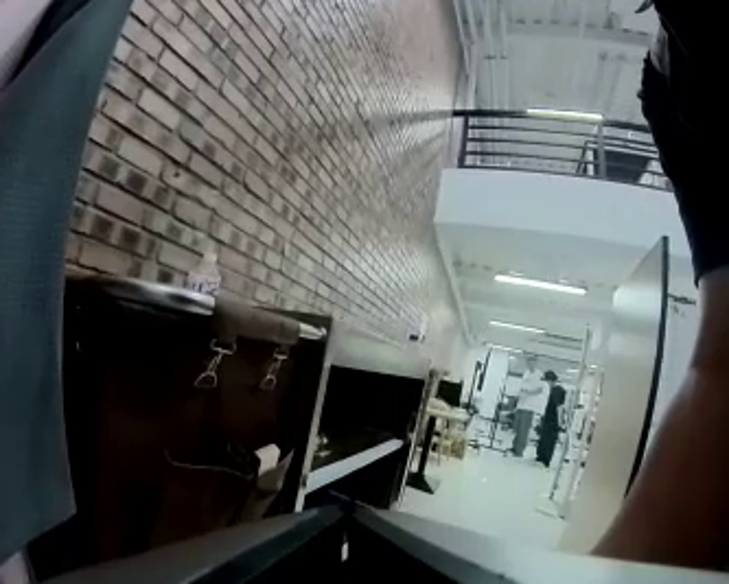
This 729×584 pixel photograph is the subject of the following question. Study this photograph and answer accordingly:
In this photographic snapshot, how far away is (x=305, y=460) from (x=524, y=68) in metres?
5.362

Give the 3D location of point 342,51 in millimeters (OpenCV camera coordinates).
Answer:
(-84, -1086, 1366)

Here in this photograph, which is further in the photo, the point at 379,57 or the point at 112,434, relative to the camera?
the point at 379,57

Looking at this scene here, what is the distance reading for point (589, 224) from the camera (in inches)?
108.62

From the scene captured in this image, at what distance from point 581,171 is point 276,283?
357.9cm

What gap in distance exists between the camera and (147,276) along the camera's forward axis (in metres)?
0.676

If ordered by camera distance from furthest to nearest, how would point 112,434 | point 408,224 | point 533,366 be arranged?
point 533,366 → point 408,224 → point 112,434

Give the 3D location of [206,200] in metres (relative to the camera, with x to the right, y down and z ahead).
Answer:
(-0.409, -0.253, 0.823)

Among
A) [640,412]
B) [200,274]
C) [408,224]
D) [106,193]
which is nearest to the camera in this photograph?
[106,193]

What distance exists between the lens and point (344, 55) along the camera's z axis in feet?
4.553

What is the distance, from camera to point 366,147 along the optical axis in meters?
1.700

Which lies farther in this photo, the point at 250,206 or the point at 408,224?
the point at 408,224

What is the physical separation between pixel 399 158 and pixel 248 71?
1.421 meters

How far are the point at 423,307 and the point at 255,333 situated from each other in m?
3.177

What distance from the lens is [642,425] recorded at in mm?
1101

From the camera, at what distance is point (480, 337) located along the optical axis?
213.56 inches

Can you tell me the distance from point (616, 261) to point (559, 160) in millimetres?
1201

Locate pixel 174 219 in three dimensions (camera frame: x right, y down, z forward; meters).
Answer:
(-0.453, -0.188, 0.734)

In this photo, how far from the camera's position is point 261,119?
0.979 m

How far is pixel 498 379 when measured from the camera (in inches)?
198.63

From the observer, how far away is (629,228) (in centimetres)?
262.1

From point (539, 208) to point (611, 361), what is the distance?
1.642 meters

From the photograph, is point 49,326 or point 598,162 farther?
point 598,162
